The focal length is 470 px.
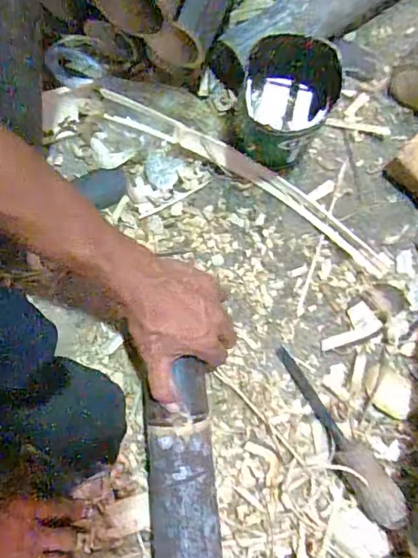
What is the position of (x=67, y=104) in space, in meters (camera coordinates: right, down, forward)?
(-0.169, -0.206, 0.550)

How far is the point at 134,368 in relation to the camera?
53.4 cm

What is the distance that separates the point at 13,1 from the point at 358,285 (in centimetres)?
48.5

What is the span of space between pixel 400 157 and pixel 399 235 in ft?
0.288

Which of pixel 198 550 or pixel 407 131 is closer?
pixel 198 550

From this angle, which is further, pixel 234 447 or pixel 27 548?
pixel 234 447

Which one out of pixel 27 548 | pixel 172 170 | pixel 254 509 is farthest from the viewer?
pixel 172 170

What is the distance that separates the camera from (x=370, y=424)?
0.528 m

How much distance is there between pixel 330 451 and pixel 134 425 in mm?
220

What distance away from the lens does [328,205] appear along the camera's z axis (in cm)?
56.7

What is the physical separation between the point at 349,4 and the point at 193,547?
0.586 m

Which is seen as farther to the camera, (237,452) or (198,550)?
(237,452)

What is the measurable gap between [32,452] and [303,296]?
13.45 inches

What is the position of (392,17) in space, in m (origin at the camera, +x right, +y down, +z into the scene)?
(0.222, -0.319, 0.603)

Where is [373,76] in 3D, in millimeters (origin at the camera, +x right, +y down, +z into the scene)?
(196, -245, 592)

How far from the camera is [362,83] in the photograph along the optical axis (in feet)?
1.928

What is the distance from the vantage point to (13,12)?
499mm

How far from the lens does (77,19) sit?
0.506 m

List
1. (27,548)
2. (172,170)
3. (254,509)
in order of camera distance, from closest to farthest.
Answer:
1. (27,548)
2. (254,509)
3. (172,170)

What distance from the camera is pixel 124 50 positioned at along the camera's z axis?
0.549 m

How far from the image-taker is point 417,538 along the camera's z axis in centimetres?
44.5

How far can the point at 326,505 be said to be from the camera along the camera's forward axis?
51.4 centimetres

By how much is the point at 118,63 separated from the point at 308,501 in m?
0.552
